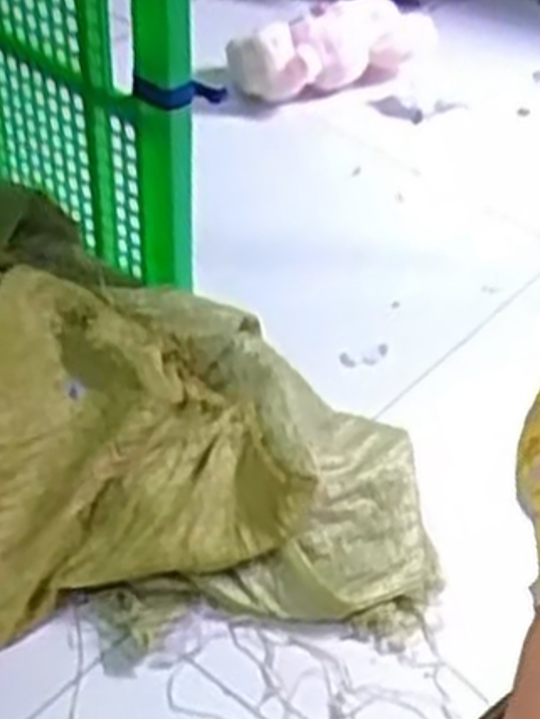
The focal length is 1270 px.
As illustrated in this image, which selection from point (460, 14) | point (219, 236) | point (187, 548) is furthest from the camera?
point (460, 14)

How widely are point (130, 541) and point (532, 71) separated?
0.857 metres

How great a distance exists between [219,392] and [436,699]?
0.316 m

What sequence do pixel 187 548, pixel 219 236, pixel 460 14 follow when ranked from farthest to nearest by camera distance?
pixel 460 14 > pixel 219 236 > pixel 187 548

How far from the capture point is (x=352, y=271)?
126.9cm

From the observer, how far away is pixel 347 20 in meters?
1.493

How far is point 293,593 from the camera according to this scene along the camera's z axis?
96.9 centimetres

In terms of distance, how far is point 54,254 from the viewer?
113.8cm

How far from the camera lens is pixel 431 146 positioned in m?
1.434

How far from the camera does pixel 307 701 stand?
0.916 m

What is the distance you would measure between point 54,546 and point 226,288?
13.45 inches

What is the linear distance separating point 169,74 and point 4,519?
37.0cm

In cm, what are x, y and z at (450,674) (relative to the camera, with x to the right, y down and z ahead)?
(13.5, 23.8, 94.5)

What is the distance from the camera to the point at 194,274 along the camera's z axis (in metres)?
1.147

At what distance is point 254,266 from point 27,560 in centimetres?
41.6

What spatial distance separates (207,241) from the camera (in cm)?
124.4

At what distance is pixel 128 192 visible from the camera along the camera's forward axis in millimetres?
1072

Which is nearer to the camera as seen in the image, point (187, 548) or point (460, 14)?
point (187, 548)

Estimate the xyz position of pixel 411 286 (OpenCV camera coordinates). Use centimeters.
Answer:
(14.0, -7.2, 127.4)

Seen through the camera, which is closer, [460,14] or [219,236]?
[219,236]

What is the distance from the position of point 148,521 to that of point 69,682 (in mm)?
137

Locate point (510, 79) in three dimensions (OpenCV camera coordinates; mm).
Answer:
(283, -329, 1530)
